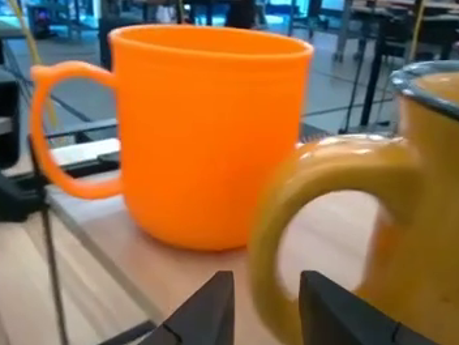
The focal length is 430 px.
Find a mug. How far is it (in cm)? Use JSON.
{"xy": [205, 81], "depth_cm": 15.4}
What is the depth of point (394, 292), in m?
0.116
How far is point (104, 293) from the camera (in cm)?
39.5
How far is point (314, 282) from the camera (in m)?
0.099
